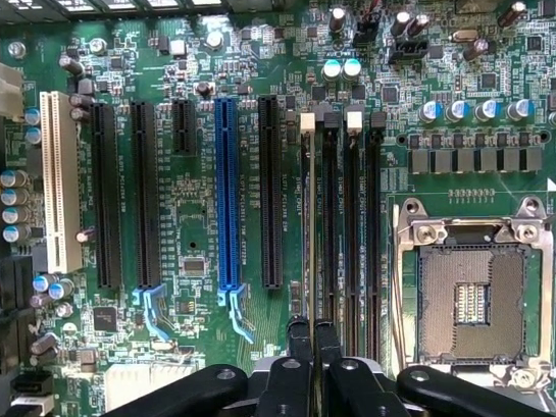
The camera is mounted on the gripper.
> Need depth of the ram at (308, 220) from the camera.
19.3 cm.
> Need depth of the motherboard at (196, 185) from the camera.
19.8 cm.
> Under 31 cm from the camera, the spot at pixel (56, 364)? (Y/N)
Y.
> camera to the spot at pixel (78, 85) distance pls
19.8 cm.
> What's the depth to the spot at pixel (171, 28)?
19.5 cm.
> Does the spot at pixel (281, 58) fall at a range of less than 10 cm from the camera? (Y/N)
N.
